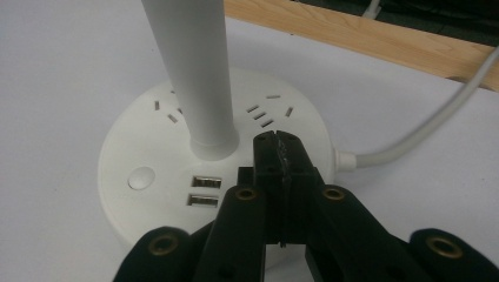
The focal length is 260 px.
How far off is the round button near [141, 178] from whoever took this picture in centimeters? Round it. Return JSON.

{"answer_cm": 12}

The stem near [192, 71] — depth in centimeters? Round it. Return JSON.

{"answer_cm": 8}

